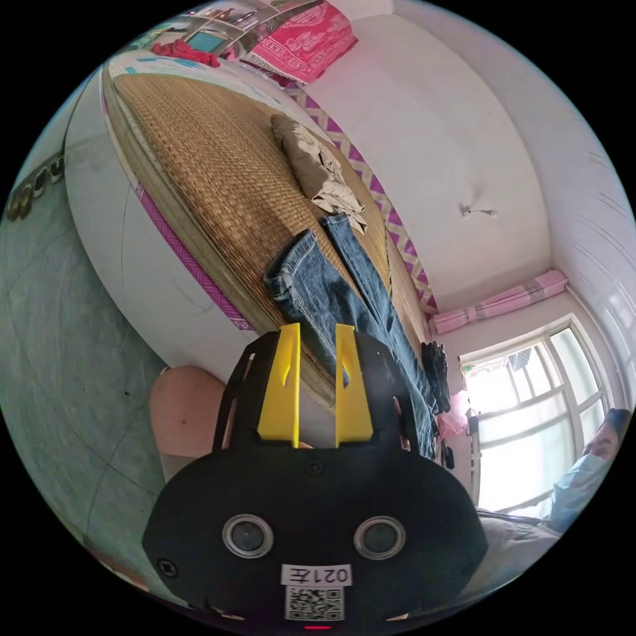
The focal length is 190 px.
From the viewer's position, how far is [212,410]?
30.8 centimetres

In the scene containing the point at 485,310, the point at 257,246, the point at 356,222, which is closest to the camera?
the point at 257,246

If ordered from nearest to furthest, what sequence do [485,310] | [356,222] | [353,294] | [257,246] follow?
[257,246] < [353,294] < [356,222] < [485,310]

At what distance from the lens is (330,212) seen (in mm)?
497

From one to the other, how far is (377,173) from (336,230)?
218.0 cm

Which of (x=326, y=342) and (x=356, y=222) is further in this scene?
(x=356, y=222)

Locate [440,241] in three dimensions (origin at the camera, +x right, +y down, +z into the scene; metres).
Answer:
(1.639, -1.115, 2.092)

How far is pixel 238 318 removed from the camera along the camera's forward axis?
20.8 cm

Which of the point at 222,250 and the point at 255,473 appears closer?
the point at 255,473

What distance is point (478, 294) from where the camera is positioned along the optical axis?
2.294 metres

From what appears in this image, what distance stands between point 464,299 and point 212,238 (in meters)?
3.295

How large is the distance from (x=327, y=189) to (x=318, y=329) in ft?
1.191

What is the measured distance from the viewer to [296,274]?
9.57 inches

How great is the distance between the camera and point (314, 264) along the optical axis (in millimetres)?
292

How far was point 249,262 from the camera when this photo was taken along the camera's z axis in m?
0.207

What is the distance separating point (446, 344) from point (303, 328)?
9.240 feet

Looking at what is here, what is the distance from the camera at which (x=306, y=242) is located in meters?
0.277

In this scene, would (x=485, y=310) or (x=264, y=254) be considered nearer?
(x=264, y=254)

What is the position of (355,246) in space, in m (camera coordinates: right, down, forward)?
(0.115, -0.251, 0.577)

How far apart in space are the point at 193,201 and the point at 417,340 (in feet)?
4.312

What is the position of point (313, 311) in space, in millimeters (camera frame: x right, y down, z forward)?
(-9, -16, 255)

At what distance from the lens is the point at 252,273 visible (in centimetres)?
20.6

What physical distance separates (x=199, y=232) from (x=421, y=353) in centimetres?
135.5
